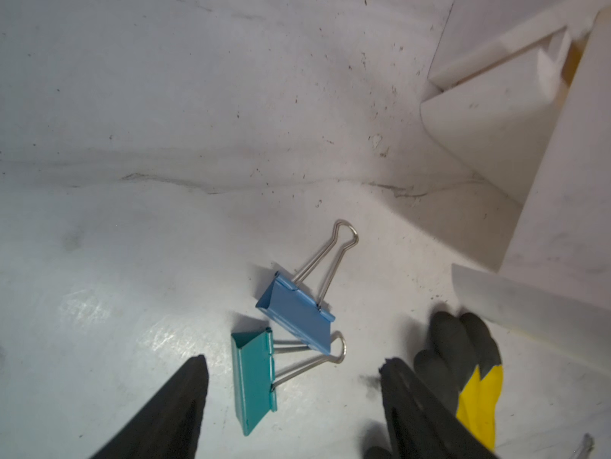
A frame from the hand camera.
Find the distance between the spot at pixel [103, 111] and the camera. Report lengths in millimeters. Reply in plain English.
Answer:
Relative to the camera, the spot at pixel [103, 111] sits at a depth of 131 millimeters.
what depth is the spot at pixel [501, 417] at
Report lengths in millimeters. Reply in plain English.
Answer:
The spot at pixel [501, 417] appears at a camera distance of 259 millimeters.
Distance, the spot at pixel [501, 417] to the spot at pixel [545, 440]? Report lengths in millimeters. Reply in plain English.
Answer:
The spot at pixel [501, 417] and the spot at pixel [545, 440] are 81 millimeters apart.
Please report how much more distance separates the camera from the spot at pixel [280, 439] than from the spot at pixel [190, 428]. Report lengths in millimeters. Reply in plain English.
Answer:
Measured from the camera, the spot at pixel [280, 439] sits behind the spot at pixel [190, 428] by 93 millimeters.
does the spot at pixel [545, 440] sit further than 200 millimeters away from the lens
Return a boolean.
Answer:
True
